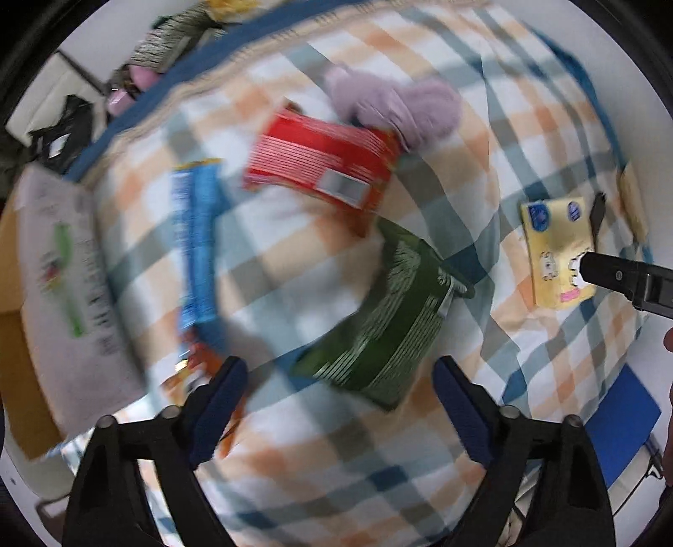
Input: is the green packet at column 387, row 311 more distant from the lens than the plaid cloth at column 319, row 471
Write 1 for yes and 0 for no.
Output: 0
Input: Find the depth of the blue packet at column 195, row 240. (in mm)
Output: 169 millimeters
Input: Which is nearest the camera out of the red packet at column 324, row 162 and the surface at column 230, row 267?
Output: the red packet at column 324, row 162
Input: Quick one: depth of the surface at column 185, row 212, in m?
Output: 0.171 meters
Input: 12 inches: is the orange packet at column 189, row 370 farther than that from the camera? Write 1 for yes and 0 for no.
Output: 0
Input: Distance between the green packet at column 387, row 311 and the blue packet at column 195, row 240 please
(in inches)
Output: 5.7 inches
